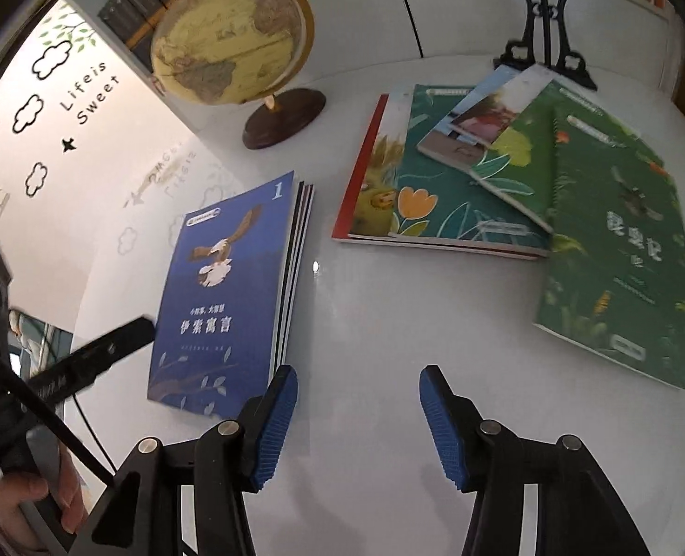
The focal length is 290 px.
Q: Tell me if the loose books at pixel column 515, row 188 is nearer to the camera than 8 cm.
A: no
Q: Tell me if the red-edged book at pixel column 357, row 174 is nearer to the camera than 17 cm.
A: no
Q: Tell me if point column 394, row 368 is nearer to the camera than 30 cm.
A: yes
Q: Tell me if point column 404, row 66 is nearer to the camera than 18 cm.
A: no
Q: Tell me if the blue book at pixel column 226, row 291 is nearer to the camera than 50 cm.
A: yes
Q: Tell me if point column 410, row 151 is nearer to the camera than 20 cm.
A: no
